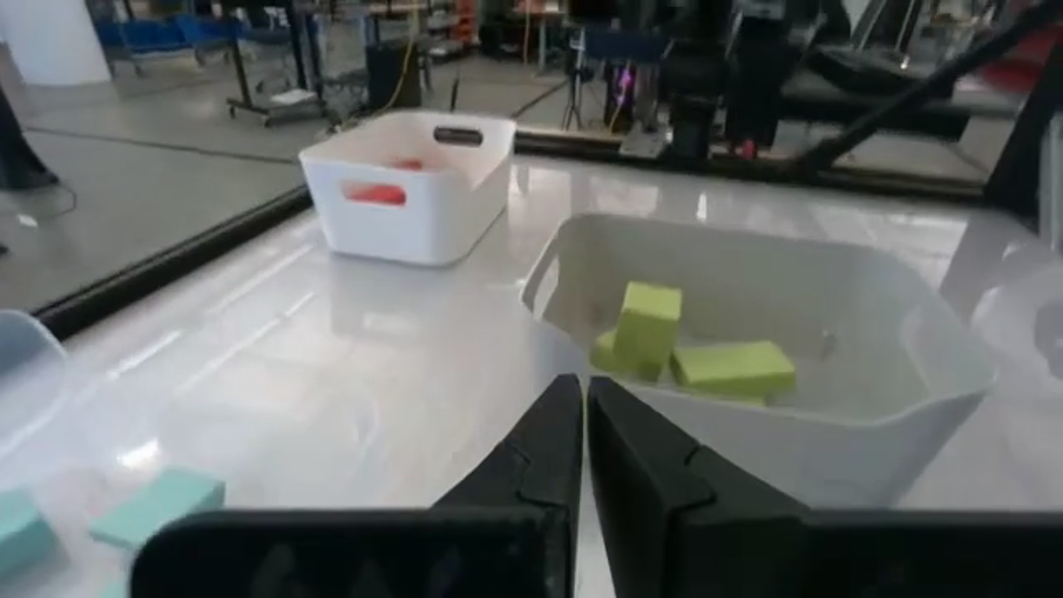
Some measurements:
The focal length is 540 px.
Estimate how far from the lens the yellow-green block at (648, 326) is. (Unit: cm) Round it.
29 centimetres
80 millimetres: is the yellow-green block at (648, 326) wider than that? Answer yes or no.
No
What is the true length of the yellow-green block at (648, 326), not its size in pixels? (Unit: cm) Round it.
4 centimetres
